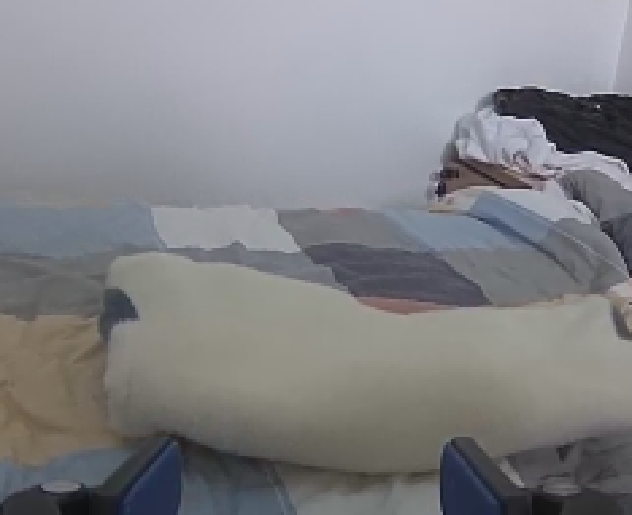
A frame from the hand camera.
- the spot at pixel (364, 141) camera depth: 163.3 cm.
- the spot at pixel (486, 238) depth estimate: 107.7 cm.
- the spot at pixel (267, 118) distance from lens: 153.1 cm.
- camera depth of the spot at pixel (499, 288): 89.3 cm.
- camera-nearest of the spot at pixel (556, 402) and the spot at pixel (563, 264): The spot at pixel (556, 402).
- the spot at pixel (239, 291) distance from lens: 60.7 cm.
